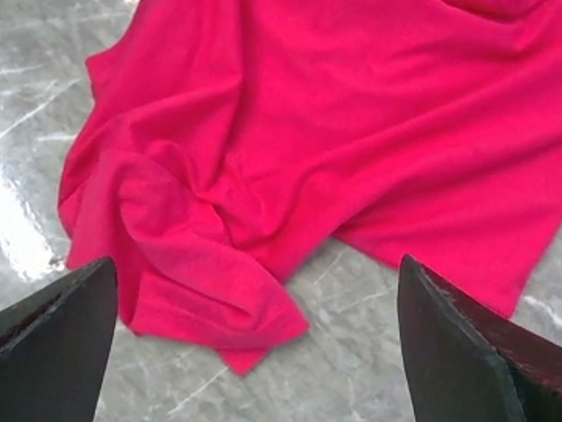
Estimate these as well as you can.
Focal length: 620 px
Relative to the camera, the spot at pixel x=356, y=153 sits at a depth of 39.2 cm.
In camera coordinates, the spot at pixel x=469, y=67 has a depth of 41.5 cm.
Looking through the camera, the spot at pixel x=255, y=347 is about 37.2 cm away.
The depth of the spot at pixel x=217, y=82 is 38.2 cm.
